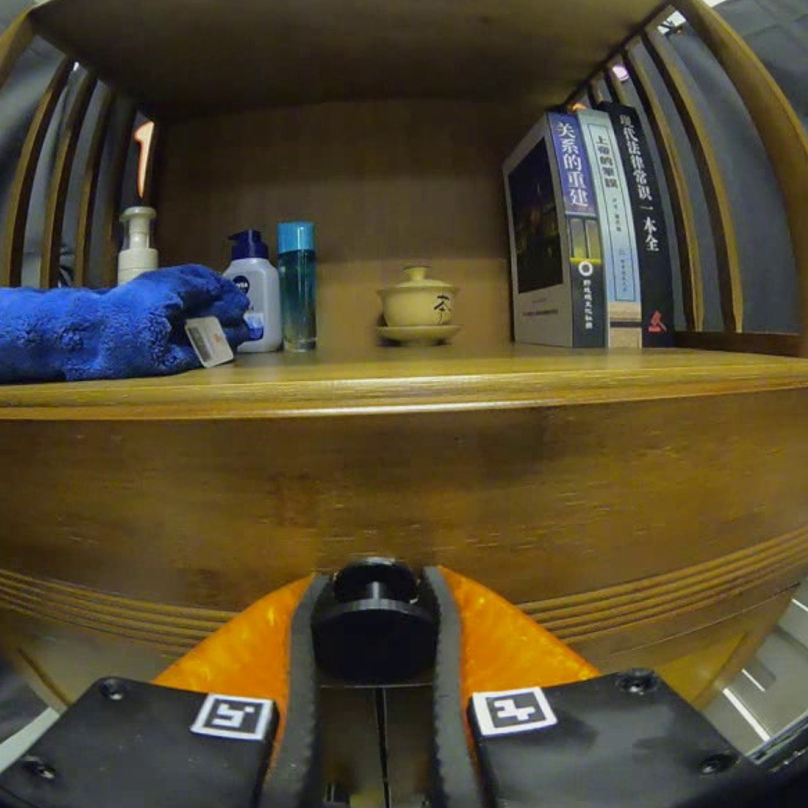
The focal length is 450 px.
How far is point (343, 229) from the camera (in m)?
0.504
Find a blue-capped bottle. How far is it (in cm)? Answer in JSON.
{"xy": [294, 229], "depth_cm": 41.5}
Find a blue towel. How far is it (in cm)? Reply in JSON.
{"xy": [67, 333], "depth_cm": 19.4}
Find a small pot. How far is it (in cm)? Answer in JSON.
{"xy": [417, 301], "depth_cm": 42.5}
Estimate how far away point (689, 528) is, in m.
0.166
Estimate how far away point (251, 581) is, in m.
0.164
